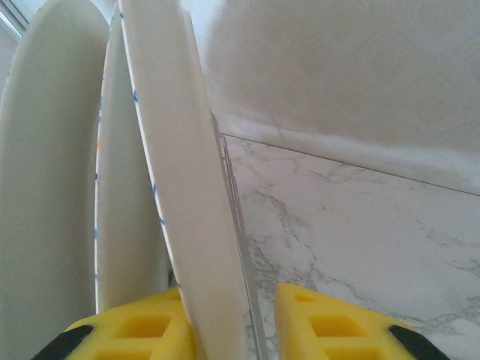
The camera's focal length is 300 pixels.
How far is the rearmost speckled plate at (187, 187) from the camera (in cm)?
7.1
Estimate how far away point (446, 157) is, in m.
0.245
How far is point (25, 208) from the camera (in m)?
0.095
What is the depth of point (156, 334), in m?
0.068
